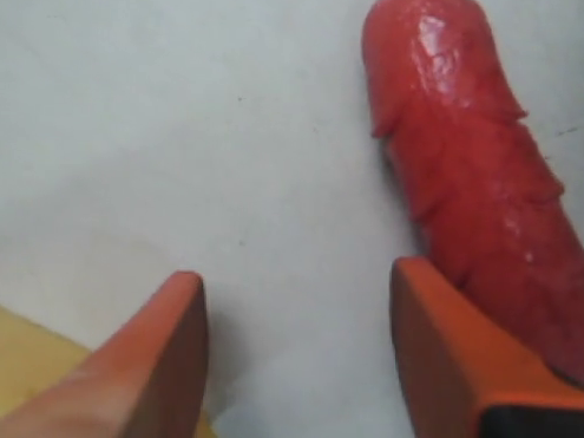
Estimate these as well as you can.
In the gripper's camera frame, the direction toward the red ridged sausage is up.
The distance between the lens and the red ridged sausage is 0.107 meters.
For alignment with the red ridged sausage, the direction of travel is right.
